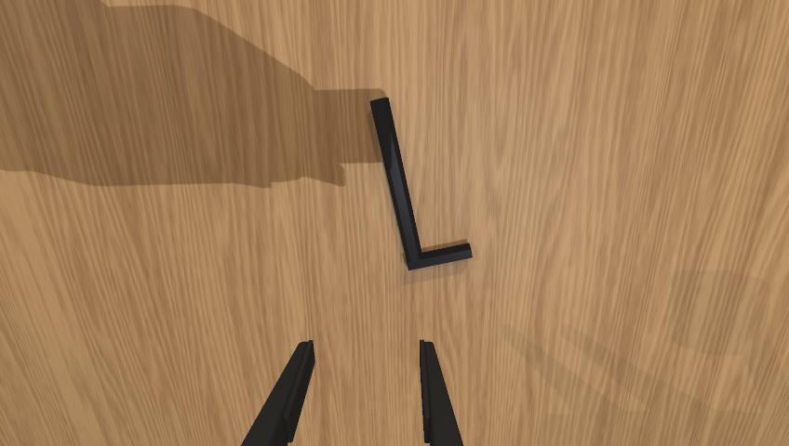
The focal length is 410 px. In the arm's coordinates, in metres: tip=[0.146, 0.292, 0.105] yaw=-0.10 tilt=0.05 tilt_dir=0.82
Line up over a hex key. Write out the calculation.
Hex key: at (404, 197)
Spot straight below the gripper: (377, 218)
Offset right in the image ~ 0.014 m
Offset up in the image ~ 0.013 m
Image right, in the arm's axes = (cos(yaw), sin(yaw)) = (cos(-0.10), sin(-0.10)) = (0.995, -0.100)
Image up, in the arm's axes = (-sin(yaw), cos(yaw)) = (0.100, 0.995)
Move = offset right * image right + offset up * image up = 0.014 * (0.995, -0.100) + 0.013 * (0.100, 0.995) = (0.015, 0.012) m
Target = tip + move = (0.146, 0.292) + (0.015, 0.012) = (0.161, 0.304) m
Distance to move = sqrt(0.015**2 + 0.012**2) = 0.019 m
Lined up already (within 0.02 m)? 0.019 < 0.02, so yes
